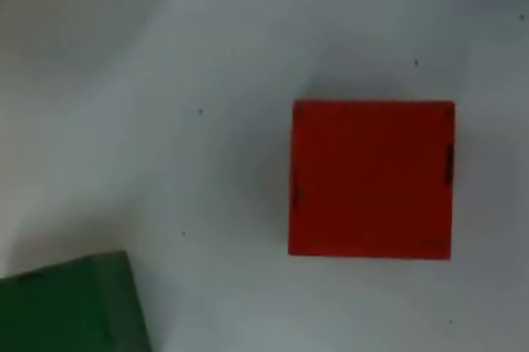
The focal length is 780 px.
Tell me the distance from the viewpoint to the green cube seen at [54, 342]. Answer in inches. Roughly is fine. About 10 in.
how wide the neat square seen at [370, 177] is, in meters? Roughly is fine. Best guess: 0.05 m.
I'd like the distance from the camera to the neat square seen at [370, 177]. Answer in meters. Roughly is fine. It's 0.24 m away.
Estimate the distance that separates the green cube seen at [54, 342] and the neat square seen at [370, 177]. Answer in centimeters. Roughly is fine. About 11 cm, straight-line.
